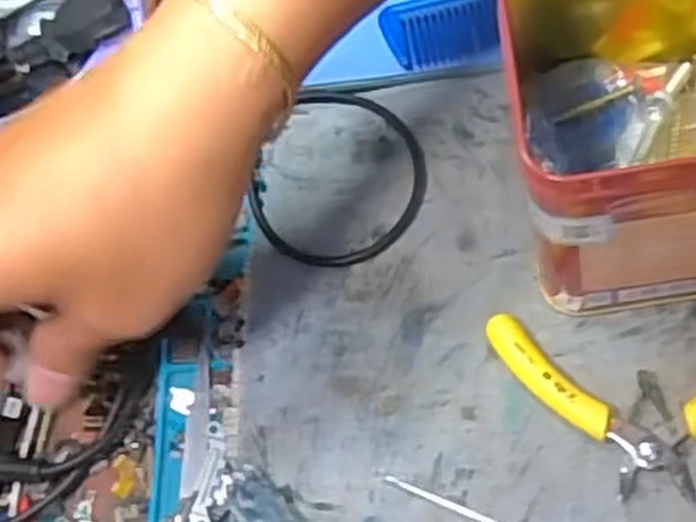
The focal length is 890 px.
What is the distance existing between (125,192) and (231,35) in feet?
0.17

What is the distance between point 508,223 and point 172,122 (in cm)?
15.1

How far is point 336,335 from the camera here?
349 millimetres

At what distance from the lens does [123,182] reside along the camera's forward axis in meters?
0.26

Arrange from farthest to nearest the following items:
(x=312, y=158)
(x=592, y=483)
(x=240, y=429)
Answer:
(x=312, y=158)
(x=240, y=429)
(x=592, y=483)

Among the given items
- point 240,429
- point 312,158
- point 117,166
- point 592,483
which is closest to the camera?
point 117,166

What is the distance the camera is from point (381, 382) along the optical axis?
0.34 metres

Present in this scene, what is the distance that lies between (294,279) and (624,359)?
0.435 feet

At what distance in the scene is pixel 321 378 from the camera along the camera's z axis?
1.119 ft

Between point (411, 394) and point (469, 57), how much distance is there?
6.00 inches

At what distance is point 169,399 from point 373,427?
81 millimetres

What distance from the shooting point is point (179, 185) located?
259mm

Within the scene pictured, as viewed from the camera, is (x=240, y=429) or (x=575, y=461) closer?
(x=575, y=461)

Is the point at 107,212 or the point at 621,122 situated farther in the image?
the point at 621,122

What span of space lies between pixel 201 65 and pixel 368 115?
14.2cm

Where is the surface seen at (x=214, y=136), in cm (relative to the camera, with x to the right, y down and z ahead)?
(-3.8, -3.6, 25.8)

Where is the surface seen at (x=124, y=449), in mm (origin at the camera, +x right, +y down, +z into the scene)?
(-85, 72, 349)

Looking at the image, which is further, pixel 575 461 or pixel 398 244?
pixel 398 244

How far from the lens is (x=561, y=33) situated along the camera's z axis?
336mm

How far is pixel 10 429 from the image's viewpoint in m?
0.36

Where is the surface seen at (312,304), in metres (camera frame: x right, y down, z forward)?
(-0.014, 0.017, 0.357)

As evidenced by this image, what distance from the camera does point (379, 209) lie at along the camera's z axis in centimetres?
36.8

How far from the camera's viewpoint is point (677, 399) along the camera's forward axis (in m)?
0.30
